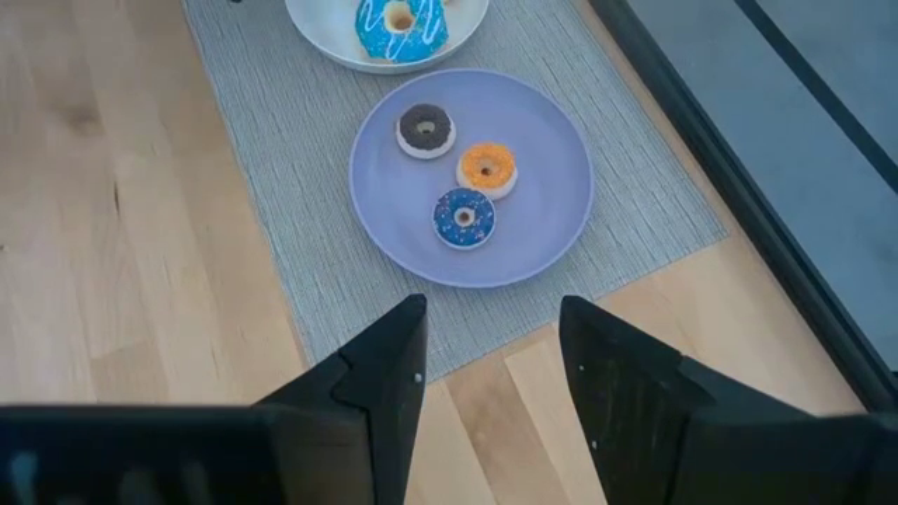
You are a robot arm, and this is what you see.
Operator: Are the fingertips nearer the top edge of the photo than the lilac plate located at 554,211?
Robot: No.
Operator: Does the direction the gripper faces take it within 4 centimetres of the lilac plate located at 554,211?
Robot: No.
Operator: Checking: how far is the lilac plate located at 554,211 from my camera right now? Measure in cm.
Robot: Roughly 38.3 centimetres.
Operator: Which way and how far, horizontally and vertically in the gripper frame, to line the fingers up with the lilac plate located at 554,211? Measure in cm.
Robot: Right 7.9 centimetres; down 4.6 centimetres.
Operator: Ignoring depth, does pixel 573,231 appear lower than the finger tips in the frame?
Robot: No.
